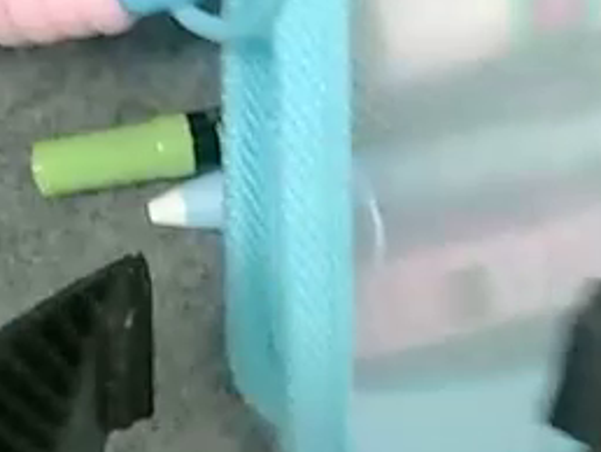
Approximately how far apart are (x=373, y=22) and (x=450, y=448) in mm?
75

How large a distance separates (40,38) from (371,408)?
8.4cm

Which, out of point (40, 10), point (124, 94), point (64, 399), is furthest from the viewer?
point (124, 94)

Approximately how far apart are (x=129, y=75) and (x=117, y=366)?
6.4 centimetres

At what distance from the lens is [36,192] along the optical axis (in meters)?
0.17

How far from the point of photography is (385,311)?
0.599ft

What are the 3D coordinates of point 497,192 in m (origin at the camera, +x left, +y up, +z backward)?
(-0.034, 0.006, -0.182)

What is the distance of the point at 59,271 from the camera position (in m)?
0.17

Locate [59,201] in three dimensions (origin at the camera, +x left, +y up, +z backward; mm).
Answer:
(40, 4, -172)

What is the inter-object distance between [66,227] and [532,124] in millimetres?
81

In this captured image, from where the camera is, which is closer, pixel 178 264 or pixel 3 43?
pixel 3 43

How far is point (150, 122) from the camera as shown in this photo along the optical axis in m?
0.17

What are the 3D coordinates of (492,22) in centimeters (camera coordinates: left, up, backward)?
(-3.2, 3.4, -17.3)

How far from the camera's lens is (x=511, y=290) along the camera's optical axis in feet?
0.62

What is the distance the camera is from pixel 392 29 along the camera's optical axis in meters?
0.17

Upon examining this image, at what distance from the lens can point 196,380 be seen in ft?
0.61

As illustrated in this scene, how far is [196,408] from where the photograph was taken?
0.611 ft

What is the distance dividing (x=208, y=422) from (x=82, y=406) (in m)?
0.08

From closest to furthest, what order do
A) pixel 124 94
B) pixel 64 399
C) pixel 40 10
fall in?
pixel 64 399 < pixel 40 10 < pixel 124 94

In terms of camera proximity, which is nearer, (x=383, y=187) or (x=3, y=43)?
(x=3, y=43)

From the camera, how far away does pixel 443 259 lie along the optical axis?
0.18 metres
